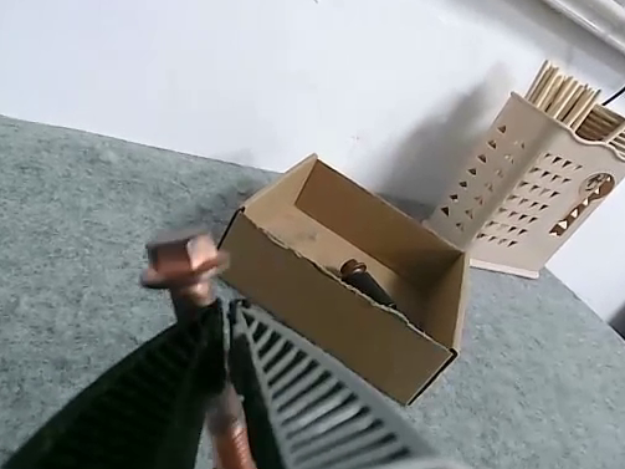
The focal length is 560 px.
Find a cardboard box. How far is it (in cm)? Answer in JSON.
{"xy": [313, 219], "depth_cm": 47.8}
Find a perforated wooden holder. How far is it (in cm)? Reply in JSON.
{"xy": [534, 179], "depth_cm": 50.2}
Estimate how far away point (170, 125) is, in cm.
45.5
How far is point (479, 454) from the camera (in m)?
0.330
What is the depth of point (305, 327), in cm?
34.3
